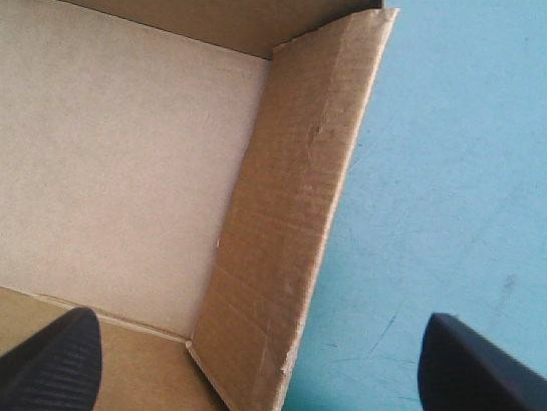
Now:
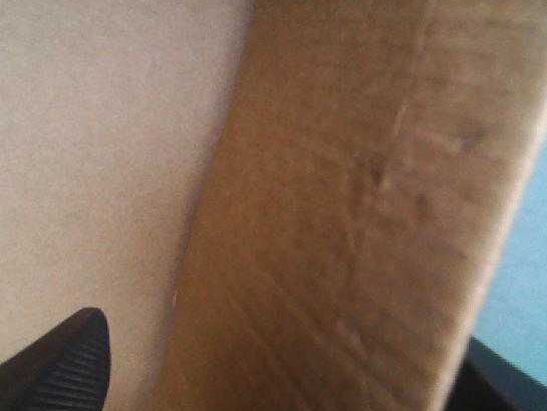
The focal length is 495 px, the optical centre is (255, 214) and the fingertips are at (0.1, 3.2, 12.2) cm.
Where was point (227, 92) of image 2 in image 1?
[248, 130]
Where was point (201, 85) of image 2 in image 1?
[234, 127]
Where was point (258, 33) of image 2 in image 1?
[267, 94]
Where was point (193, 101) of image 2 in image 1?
[230, 136]
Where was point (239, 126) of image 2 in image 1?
[258, 138]
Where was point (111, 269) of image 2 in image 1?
[178, 233]
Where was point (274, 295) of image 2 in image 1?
[278, 195]
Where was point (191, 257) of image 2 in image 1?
[229, 215]
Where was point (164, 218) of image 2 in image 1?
[211, 203]
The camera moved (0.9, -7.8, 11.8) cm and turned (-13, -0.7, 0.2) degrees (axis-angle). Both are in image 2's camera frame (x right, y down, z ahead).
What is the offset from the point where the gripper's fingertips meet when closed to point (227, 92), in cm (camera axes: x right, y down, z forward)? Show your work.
In image 1: (248, 130)
Lens distortion: small
Without the rotation = (248, 130) rotated by (13, 0.7, -0.2) degrees = (253, 8)
Parallax in y = 8 - 92 = -84 px
Pixels from centre = 8 - 214 = -206 px
Depth = (focal length * move down - pixels from centre * move ahead) / parallax = (495 * (-7.8) - (-206) * 11.8) / (-84) = (-3861 - (-2430.8)) / (-84) = -1430.2 / (-84) = 17.0 cm
Right of the camera = (x - centre x) * depth / focal length = (227 - 255) * 17.0 / 495 = -1.0 cm
Down from the camera = (y - centre y) * depth / focal length = (92 - 214) * 17.0 / 495 = -4.2 cm
From the fingertips = (right, down, depth) - fingertips = (-1.0, -4.2, 17.0) - (0.1, 3.2, 12.2) = (-1.1, -7.4, 4.8) cm
Is that point where the fingertips would close? no
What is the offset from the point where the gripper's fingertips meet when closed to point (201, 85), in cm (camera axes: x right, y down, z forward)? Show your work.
In image 1: (234, 127)
Lens distortion: small
Without the rotation = (234, 127) rotated by (13, 0.7, -0.2) degrees = (238, 4)
Parallax in y = 4 - 85 = -81 px
Pixels from centre = 4 - 214 = -210 px
Depth = (focal length * move down - pixels from centre * move ahead) / parallax = (495 * (-7.8) - (-210) * 11.8) / (-81) = (-3861 - (-2478)) / (-81) = -1383 / (-81) = 17.1 cm
Right of the camera = (x - centre x) * depth / focal length = (201 - 255) * 17.1 / 495 = -1.9 cm
Down from the camera = (y - centre y) * depth / focal length = (85 - 214) * 17.1 / 495 = -4.5 cm
From the fingertips = (right, down, depth) - fingertips = (-1.9, -4.5, 17.1) - (0.1, 3.2, 12.2) = (-2.0, -7.7, 4.9) cm
Is that point where the fingertips would close? no
